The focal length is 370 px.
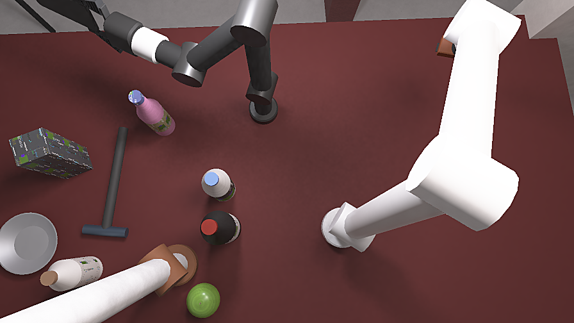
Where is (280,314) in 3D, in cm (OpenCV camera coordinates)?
(-1.8, 40.0, 97.1)

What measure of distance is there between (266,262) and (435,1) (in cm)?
197.0

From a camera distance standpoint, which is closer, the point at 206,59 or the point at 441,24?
the point at 206,59

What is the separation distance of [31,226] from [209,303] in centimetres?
52.5

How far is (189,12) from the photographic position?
2.137 meters

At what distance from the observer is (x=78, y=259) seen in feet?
2.936

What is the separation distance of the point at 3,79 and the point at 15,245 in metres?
0.471

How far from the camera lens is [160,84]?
3.524 ft

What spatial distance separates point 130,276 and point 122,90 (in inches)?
24.39

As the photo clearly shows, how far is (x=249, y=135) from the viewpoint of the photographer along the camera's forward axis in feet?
3.468

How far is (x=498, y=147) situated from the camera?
3.546ft

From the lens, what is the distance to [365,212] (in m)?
0.674

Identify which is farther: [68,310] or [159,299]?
[159,299]

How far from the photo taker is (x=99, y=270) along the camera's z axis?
0.955m

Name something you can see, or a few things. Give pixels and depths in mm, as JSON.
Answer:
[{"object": "bottle", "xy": [220, 227], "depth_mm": 755}, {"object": "plate", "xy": [27, 243], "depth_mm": 974}]

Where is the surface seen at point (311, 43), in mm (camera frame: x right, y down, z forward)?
(72, -354, 1118)

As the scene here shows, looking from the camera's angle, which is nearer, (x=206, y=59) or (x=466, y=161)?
(x=466, y=161)

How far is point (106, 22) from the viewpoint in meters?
0.728
